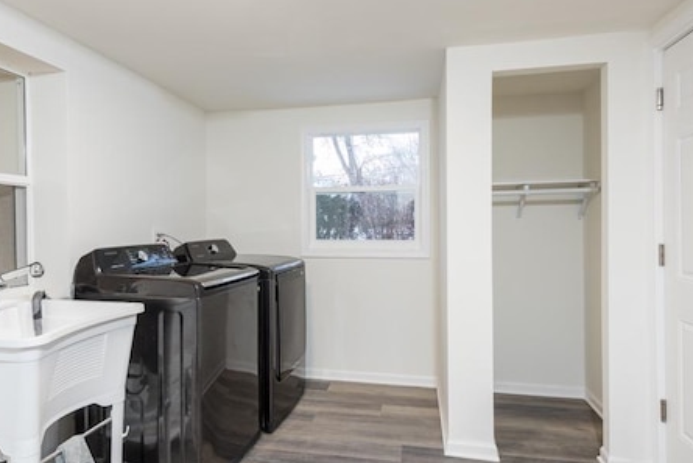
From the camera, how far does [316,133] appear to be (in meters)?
3.63

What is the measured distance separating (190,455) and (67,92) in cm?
186

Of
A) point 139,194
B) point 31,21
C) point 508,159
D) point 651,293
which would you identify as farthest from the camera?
point 508,159

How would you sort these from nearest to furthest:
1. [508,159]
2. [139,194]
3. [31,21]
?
[31,21], [139,194], [508,159]

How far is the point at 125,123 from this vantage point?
8.60ft

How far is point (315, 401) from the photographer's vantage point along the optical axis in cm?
323

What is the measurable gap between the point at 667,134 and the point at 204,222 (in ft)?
10.1

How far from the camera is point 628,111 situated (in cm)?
233

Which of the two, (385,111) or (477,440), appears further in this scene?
(385,111)

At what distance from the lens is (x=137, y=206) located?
2.73m

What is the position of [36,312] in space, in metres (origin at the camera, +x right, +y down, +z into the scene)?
(-1.26, 0.33, 1.74)

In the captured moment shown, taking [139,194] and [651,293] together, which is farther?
[139,194]

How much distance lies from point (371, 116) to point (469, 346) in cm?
191

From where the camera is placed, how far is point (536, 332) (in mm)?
3360

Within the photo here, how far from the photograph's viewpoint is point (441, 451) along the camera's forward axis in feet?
8.33

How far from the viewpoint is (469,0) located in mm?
1953

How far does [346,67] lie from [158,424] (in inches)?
85.8

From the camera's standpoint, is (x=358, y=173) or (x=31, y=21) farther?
(x=358, y=173)

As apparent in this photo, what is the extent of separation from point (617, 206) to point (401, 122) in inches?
64.9

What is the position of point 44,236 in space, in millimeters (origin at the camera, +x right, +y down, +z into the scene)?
(-1550, 23, 2193)

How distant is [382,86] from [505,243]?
1449mm

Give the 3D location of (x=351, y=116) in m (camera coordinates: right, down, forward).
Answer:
(0.03, -0.91, 3.55)

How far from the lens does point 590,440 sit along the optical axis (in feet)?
8.84
